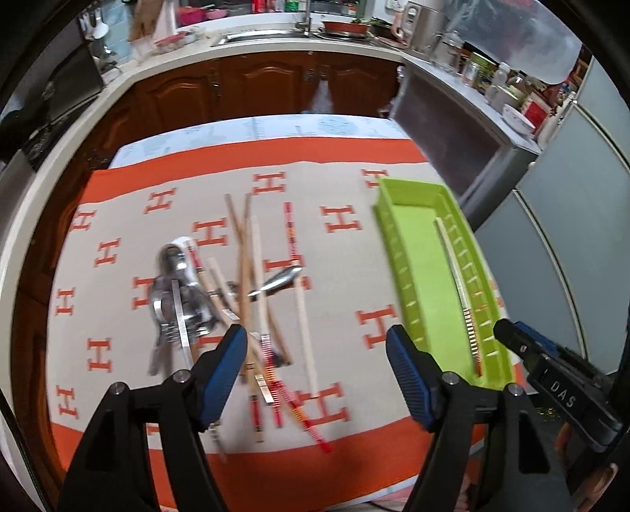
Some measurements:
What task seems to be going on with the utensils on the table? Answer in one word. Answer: Sorting
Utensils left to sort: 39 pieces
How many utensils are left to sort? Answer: 39 pieces
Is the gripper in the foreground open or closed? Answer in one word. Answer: Open
closer to camera: the point at (318, 110) or the point at (257, 336)? Tell me briefly. Answer: Going with the point at (257, 336).
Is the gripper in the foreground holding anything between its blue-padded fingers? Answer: No, there is nothing held between its blue-padded fingers.
i need the depth for the point at (132, 349)
Tell me briefly. Answer: That's 206 mm.
How far off is the point at (319, 464) from whoever took this picture? Tell me briefly. Answer: 177 mm.
Tell me which of the green tray at (417, 292) and the point at (310, 133) is more distant from the lens. Tell me briefly. Answer: The point at (310, 133) lies farther out.
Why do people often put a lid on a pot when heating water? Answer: A lid keeps the heat in, so the water boils faster.
